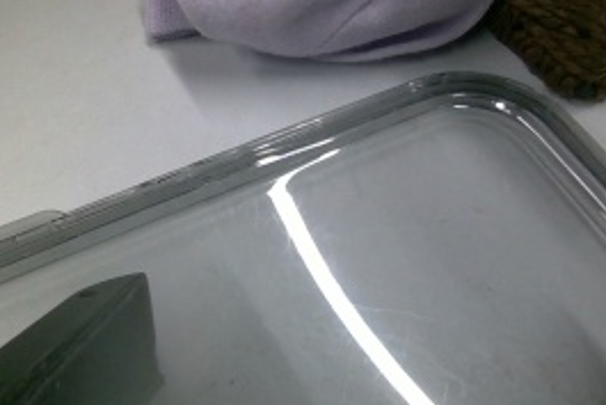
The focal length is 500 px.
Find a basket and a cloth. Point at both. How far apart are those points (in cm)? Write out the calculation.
Basket: at (597, 37), depth ≈ 12.0 cm
Cloth: at (341, 24), depth ≈ 12.9 cm
Difference in the image plane ≈ 6.3 cm
Depth difference = 12.9 - 12.0 = 0.9 cm
Distance = sqrt(difference in the image plane^2 + depth difference^2) = sqrt(6.3^2 + 0.9^2) = 6.4 cm
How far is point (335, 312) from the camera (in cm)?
11.0
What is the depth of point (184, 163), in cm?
13.0
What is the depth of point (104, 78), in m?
0.146
